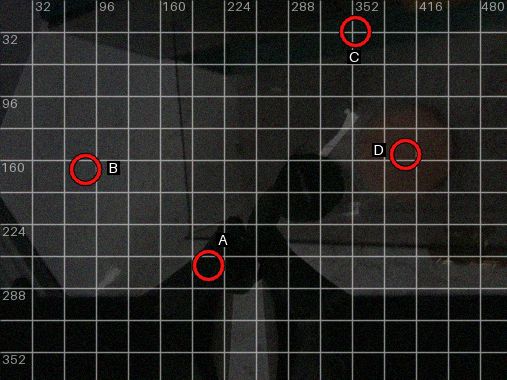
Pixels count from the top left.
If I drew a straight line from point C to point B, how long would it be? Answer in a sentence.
The 3D distance between point C and point B comes to 304 millimetres.
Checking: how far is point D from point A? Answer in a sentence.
Point D and point A sit about 168 millimetres from each other.
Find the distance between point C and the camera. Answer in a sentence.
Looking through the camera, point C is about 247 millimetres away.
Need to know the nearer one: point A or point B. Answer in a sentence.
Weighing point A against point B for camera distance, the nearer is point A.
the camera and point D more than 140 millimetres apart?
yes
